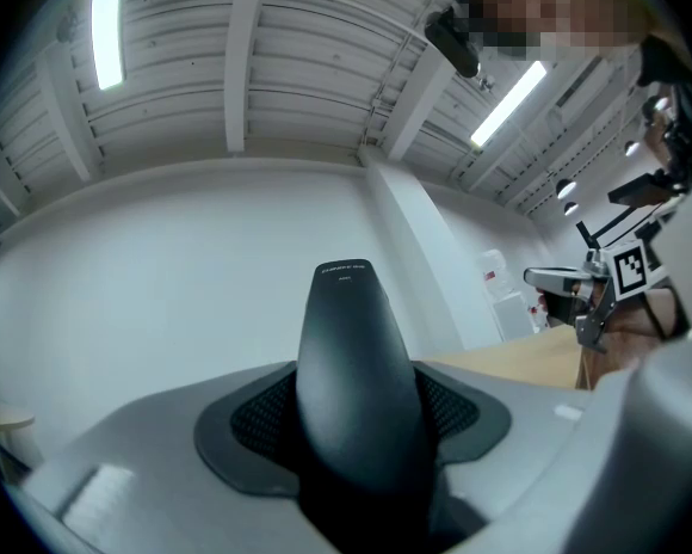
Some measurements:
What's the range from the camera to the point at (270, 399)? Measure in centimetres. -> about 7.4 cm
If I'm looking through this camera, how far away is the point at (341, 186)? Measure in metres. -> about 1.605 m
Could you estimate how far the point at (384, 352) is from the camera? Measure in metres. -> about 0.096 m
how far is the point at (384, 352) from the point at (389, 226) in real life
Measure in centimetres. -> about 153.6 cm
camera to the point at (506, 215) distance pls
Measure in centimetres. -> about 308.3 cm
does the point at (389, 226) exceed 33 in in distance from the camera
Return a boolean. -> true
